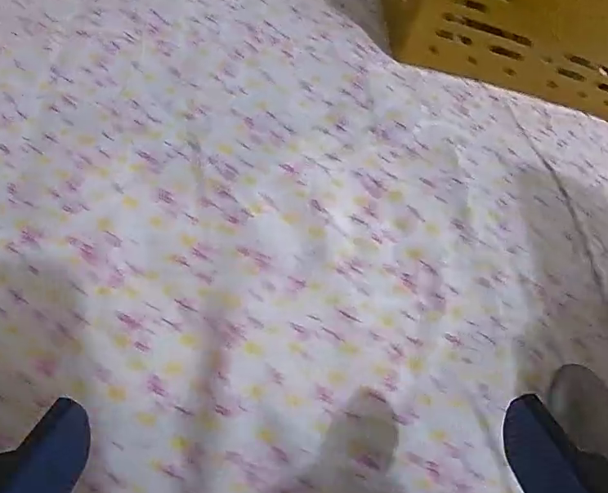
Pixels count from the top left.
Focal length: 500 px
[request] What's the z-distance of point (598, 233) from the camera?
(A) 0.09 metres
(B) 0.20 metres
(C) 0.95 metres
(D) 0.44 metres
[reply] (B)
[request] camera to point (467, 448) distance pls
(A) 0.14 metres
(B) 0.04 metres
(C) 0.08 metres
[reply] (A)
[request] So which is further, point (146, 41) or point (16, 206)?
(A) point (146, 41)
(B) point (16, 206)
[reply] (A)
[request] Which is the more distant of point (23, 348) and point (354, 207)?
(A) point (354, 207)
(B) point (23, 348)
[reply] (A)
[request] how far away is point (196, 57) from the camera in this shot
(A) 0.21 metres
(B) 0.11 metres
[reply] (A)
